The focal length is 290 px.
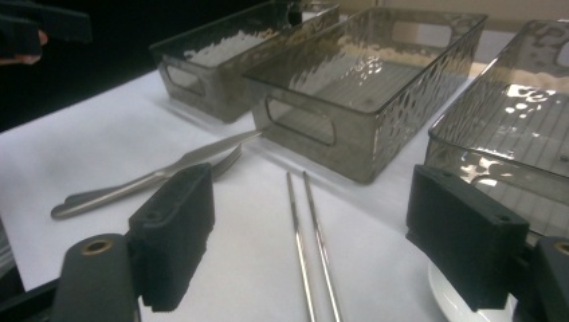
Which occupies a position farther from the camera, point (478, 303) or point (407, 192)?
point (407, 192)

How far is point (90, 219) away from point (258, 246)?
169 millimetres

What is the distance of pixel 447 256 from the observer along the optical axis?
8.0cm

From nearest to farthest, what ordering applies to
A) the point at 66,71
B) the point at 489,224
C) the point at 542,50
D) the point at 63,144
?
the point at 489,224 < the point at 542,50 < the point at 63,144 < the point at 66,71

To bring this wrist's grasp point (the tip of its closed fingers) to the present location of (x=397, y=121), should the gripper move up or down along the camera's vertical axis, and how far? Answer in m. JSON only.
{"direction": "up", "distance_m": 0.041}

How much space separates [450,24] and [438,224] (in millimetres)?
384

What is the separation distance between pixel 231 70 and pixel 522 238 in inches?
12.70

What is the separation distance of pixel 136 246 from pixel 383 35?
0.46 m

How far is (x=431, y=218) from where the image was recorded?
8.6 cm

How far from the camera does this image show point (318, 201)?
10.07 inches

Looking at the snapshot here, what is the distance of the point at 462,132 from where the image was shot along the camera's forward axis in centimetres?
25.8

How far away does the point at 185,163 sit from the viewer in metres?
0.30

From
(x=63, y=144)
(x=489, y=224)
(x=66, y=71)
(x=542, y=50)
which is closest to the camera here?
(x=489, y=224)

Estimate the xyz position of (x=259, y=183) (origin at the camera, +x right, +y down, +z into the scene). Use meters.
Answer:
(-0.024, 0.021, 0.282)

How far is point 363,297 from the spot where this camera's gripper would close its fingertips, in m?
0.12

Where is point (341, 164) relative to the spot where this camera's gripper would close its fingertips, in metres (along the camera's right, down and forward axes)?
(0.043, -0.004, 0.152)

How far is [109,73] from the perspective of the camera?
0.52m

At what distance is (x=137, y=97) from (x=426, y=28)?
0.44m

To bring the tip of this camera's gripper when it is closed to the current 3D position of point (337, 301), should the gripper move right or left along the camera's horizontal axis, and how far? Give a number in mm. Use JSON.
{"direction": "right", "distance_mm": 26}

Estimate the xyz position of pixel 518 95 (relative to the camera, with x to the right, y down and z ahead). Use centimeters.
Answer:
(27.1, -7.5, 33.5)

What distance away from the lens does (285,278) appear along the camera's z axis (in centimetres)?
20.5

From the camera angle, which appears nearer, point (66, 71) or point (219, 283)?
point (219, 283)

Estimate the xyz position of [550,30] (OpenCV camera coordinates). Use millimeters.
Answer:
(281, -138, 306)

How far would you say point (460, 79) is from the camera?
0.36 meters

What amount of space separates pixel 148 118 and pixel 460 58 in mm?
399

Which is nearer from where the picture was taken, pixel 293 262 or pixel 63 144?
pixel 293 262

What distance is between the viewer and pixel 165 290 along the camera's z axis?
0.07m
